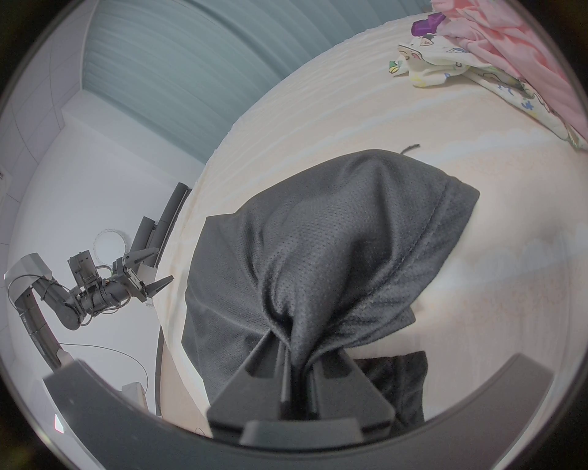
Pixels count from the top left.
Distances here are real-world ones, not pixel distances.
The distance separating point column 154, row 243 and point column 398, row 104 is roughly 240.9cm.
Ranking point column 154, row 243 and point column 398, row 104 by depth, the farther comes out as point column 154, row 243.
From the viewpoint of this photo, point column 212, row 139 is 168.7cm away.
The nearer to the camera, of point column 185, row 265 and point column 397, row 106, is point column 397, row 106.
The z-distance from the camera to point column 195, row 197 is 61.1cm.
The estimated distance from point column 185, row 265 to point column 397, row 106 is 47.5cm.
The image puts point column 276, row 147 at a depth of 25.1cm.
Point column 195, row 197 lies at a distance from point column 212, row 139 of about 161.8cm.
